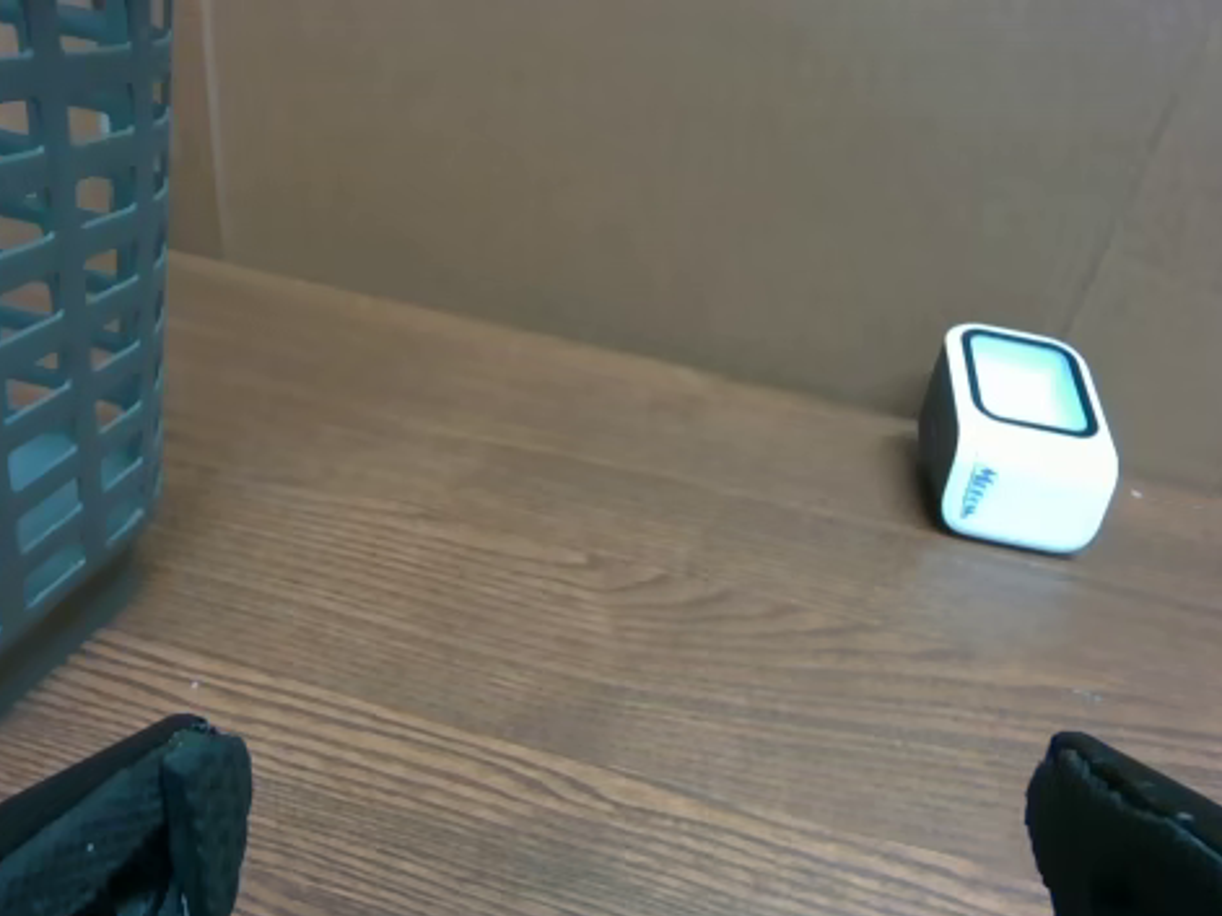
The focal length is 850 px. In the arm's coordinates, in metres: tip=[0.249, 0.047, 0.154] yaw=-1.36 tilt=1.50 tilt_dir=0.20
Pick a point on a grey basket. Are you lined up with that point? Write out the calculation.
Grey basket: pixel (45, 452)
Where the gripper would land, going straight down: below the picture
Error right in the picture ≈ -0.169 m
Error up in the picture ≈ 0.161 m
Picture right, in the arm's axes = (cos(yaw), sin(yaw)) = (cos(-1.36), sin(-1.36)) = (0.209, -0.978)
Picture up, in the arm's axes = (-sin(yaw), cos(yaw)) = (0.978, 0.209)
Move = error right × picture right + error up × picture up = -0.169 × (0.209, -0.978) + 0.161 × (0.978, 0.209) = (0.122, 0.199) m
Goal = tip + move = (0.249, 0.047) + (0.122, 0.199) = (0.371, 0.246) m
Length of the move = √(0.122² + 0.199²) = 0.233 m
Lined up (within 0.02 m)? 0.233 ≥ 0.02, so no
